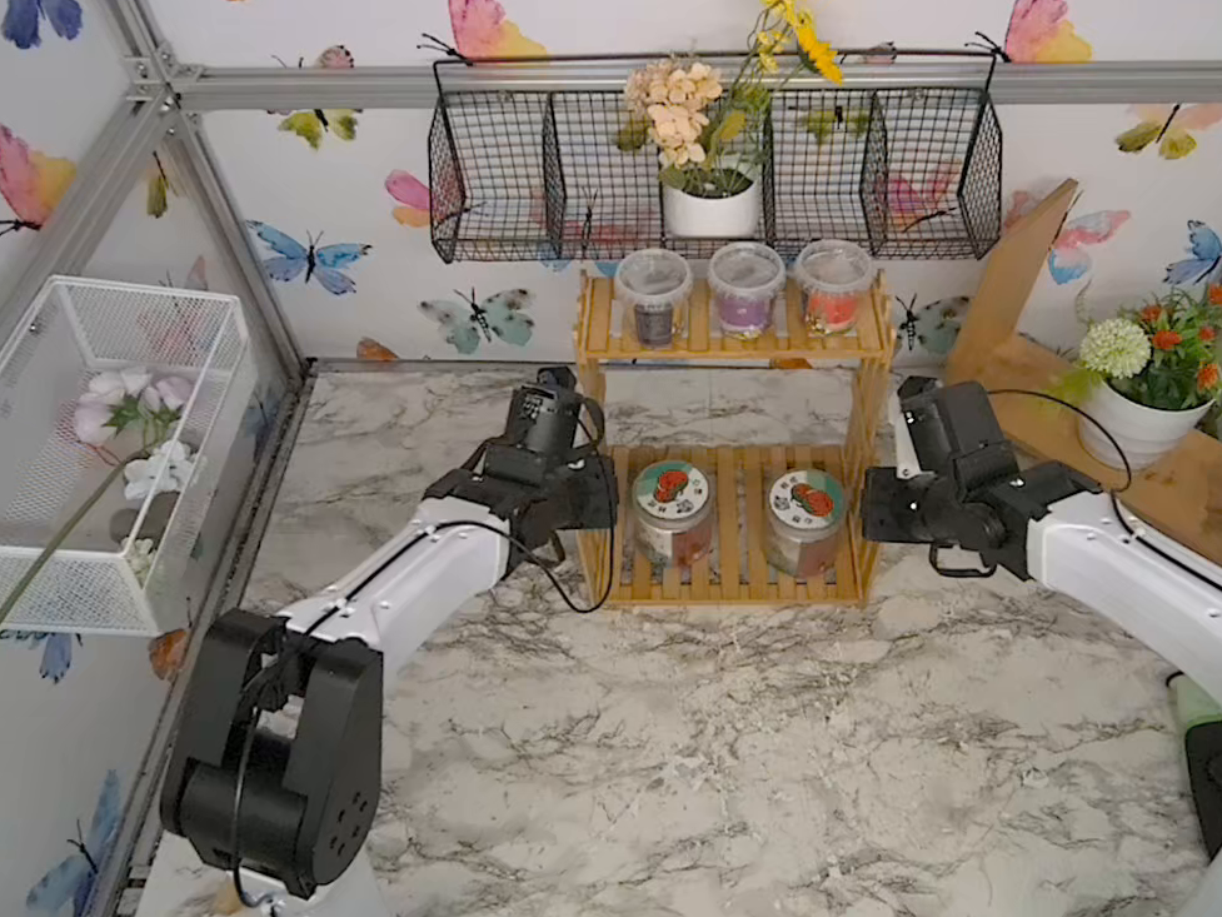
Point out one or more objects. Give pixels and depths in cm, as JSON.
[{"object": "pink artificial flower stem", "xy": [124, 412], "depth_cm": 75.8}, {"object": "white pot orange flowers", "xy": [1145, 388], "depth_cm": 97.3}, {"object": "white pot beige flowers", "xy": [709, 134], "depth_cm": 88.3}]
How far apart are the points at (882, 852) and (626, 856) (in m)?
0.23
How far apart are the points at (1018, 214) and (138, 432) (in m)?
0.92
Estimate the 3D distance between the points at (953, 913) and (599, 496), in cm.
47.8
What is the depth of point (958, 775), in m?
0.90
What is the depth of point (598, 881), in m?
0.83
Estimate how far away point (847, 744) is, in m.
0.91
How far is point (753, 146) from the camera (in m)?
0.92
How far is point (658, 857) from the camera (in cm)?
84.6
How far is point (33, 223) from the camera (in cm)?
80.6
